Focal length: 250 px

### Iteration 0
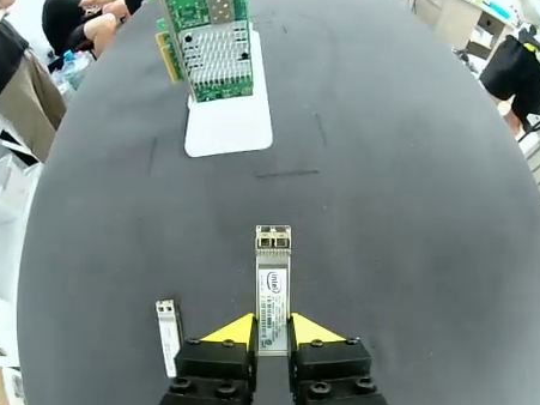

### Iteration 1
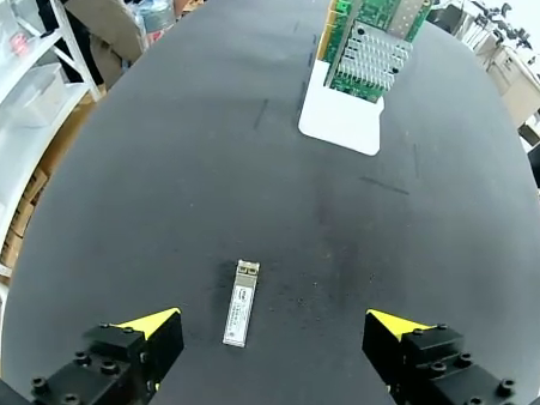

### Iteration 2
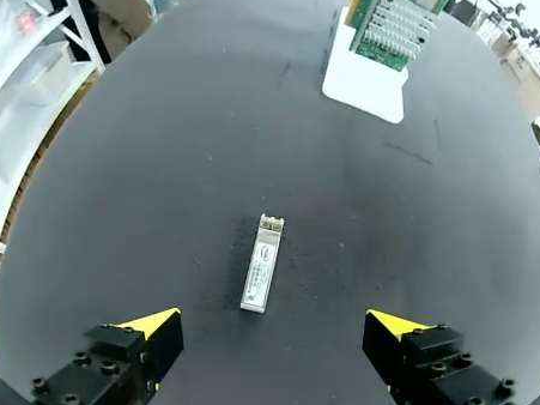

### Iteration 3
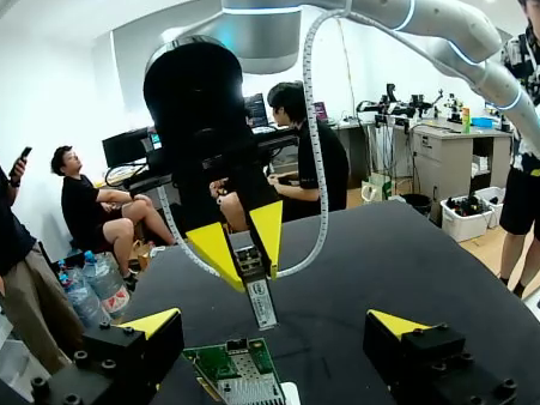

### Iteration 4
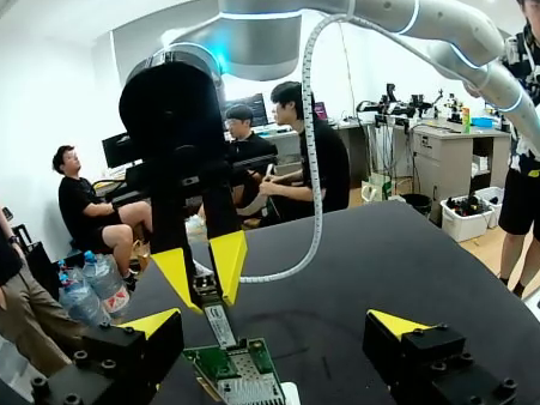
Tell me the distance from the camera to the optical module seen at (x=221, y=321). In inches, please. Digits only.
5.7
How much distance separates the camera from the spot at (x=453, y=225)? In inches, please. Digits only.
57.1
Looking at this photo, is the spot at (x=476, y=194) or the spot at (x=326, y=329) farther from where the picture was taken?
spot at (x=476, y=194)
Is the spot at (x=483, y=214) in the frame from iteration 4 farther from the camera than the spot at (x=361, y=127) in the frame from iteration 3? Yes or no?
no
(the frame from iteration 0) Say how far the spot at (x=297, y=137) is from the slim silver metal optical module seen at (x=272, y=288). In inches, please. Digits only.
6.2
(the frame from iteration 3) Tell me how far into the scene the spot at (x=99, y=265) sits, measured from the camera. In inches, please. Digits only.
54.3
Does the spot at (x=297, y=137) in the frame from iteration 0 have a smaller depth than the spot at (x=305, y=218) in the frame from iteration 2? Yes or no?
no
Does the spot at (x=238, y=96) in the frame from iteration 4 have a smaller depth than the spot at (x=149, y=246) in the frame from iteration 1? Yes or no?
no
